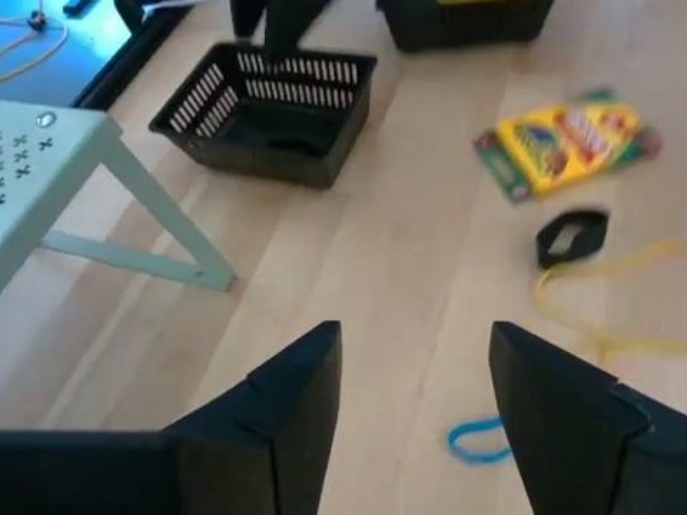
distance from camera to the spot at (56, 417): 314 mm
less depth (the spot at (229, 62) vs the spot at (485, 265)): the spot at (485, 265)
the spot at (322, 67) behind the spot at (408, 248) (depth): 56 mm
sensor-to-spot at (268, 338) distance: 313 mm
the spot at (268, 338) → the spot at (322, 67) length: 225 mm
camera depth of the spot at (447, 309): 297 mm
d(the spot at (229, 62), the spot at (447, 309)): 298 mm
